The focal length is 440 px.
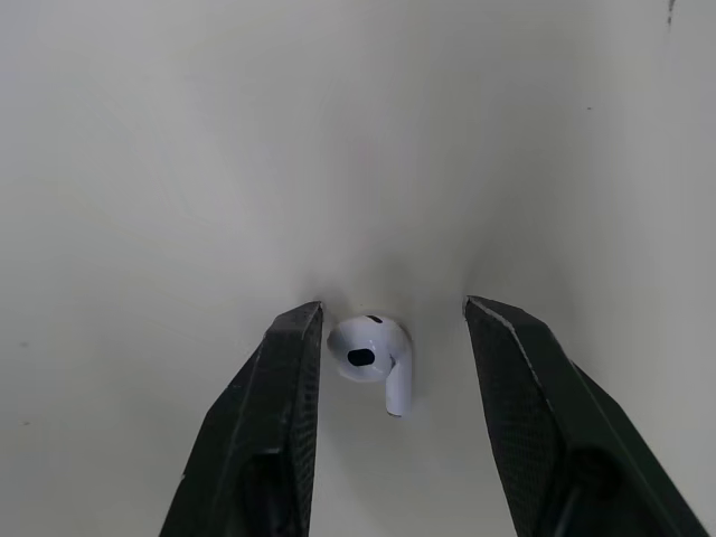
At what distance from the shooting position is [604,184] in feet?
0.30

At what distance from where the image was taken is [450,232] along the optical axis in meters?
0.10

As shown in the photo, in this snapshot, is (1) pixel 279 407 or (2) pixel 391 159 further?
(2) pixel 391 159

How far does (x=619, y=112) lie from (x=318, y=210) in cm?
6.6

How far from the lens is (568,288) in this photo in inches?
3.96

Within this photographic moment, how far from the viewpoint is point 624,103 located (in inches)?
3.45

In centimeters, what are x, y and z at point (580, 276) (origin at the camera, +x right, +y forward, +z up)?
(5.1, 10.0, -0.1)

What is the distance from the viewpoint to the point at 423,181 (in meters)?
0.09

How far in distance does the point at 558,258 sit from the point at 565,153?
2.3cm

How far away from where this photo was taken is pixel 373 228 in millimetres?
96

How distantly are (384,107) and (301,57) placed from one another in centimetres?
1.9

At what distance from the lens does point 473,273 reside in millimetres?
100

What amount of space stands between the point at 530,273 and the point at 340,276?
4.4cm

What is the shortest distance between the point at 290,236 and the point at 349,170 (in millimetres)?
20

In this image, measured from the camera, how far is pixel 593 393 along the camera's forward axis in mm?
64

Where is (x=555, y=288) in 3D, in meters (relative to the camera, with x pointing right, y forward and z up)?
(0.045, 0.101, -0.004)

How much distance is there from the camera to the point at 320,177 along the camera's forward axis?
9.2cm

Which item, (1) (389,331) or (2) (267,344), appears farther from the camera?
(1) (389,331)

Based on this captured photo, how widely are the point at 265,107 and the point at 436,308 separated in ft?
0.19

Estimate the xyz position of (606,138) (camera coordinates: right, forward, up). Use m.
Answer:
(0.052, 0.090, 0.028)
